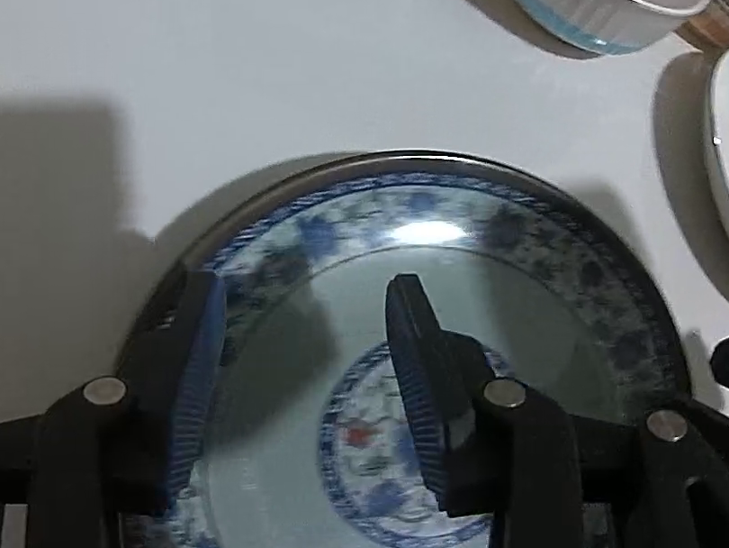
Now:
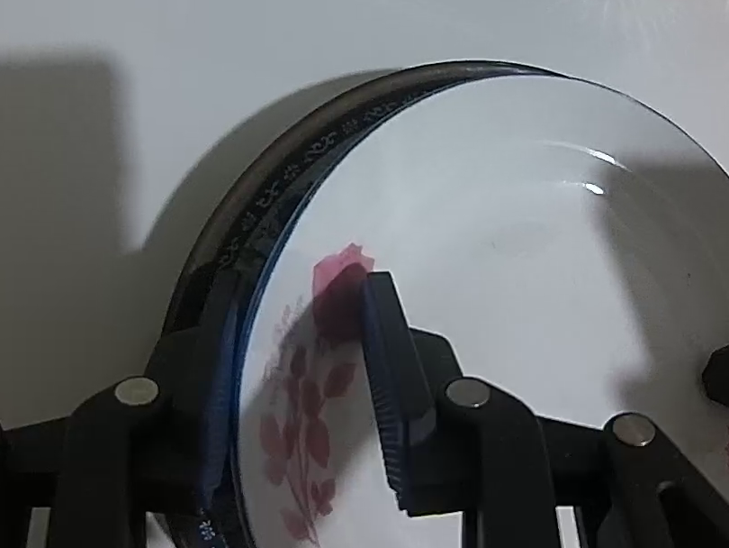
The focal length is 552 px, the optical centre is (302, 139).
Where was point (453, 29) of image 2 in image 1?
[401, 110]
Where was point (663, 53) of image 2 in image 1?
[618, 122]
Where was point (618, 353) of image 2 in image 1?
hidden
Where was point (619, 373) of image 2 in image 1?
hidden
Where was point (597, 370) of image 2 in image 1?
hidden
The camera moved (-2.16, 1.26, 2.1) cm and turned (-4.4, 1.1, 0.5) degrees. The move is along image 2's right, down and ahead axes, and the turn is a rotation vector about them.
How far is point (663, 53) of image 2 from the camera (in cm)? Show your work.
In image 1: (618, 122)
Lens distortion: too large to triangulate
Estimated depth ≈ 22.1 cm
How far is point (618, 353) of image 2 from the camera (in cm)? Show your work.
In image 1: hidden, so can't triangulate
Estimated depth ≈ 13.9 cm
